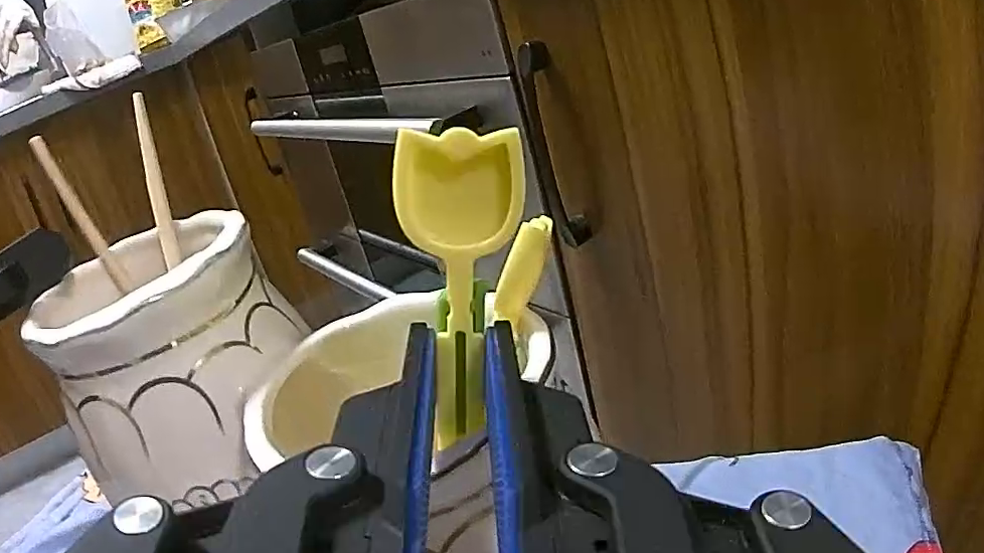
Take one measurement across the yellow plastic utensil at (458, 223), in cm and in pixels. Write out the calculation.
Real span ≈ 4.6 cm
Edges: (458, 128), (458, 330)
Apparent span = 330 - 128 = 202 px
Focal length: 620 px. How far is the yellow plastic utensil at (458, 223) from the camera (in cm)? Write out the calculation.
Distance = focal length * real span / apparent span = 620 * 4.6 / 202 = 14.1 cm
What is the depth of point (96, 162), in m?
1.175
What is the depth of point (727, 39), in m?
0.294
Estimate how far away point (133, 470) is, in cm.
14.4
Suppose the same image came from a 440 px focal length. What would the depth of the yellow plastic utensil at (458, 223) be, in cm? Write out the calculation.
Distance = focal length * real span / apparent span = 440 * 4.6 / 202 = 10.0 cm
